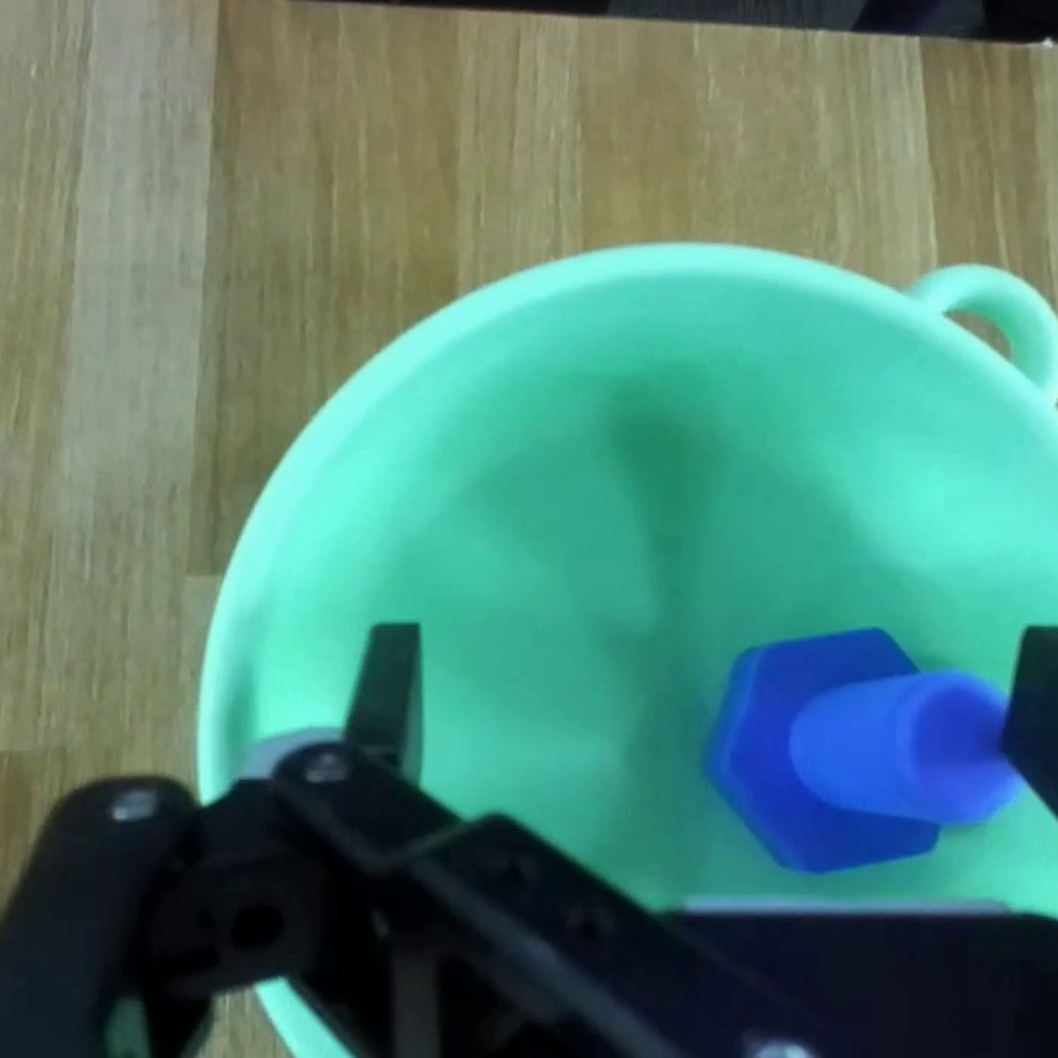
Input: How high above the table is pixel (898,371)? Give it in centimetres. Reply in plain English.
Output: It's 4.9 cm up.
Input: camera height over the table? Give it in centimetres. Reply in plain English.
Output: It's 21.7 cm up.
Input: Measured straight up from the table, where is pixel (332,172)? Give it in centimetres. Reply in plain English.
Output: Its height is 0.0 cm.
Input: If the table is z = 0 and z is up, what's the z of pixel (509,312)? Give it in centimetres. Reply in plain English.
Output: It's 5.5 cm up.
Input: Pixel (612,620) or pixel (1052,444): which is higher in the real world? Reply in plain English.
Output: Pixel (1052,444) is higher.
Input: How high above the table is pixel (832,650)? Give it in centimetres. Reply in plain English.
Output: It's 2.0 cm up.
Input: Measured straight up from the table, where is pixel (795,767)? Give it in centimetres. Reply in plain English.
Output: Its height is 2.6 cm.
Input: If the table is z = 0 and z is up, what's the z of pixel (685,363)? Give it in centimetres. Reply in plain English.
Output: It's 2.7 cm up.
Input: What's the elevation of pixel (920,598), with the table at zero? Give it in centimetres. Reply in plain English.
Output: It's 1.8 cm up.
